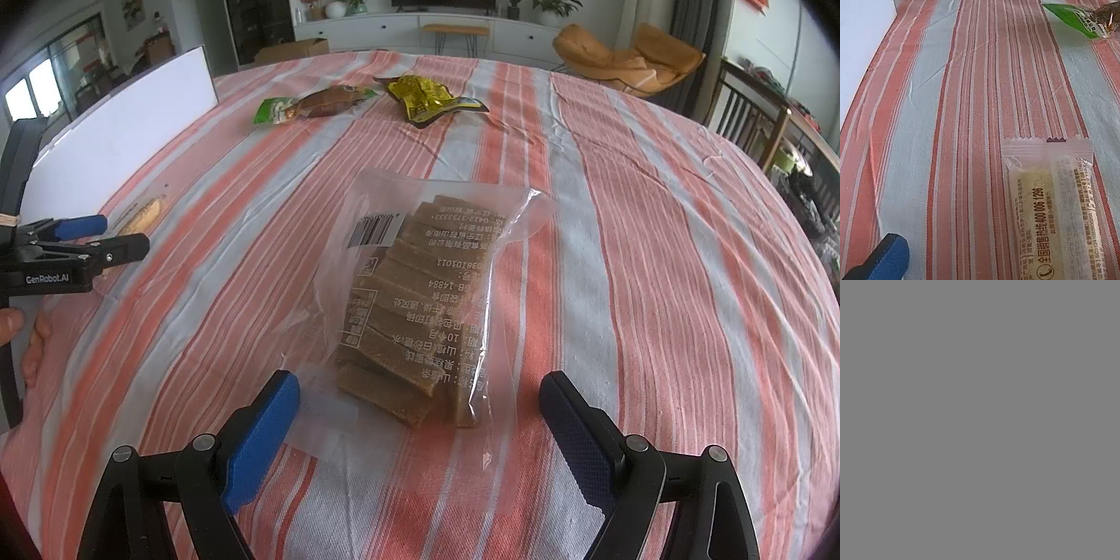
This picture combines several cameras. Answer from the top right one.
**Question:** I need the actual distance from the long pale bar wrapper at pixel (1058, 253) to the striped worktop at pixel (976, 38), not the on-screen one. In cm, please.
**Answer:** 17 cm

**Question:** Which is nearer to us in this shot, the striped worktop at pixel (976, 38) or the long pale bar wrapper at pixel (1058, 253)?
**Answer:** the long pale bar wrapper

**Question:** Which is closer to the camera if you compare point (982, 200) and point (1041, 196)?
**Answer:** point (1041, 196)

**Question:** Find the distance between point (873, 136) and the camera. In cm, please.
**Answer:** 16 cm

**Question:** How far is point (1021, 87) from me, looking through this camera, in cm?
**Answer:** 16 cm

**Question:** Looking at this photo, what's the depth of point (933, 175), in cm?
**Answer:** 14 cm

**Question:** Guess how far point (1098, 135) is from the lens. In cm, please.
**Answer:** 13 cm

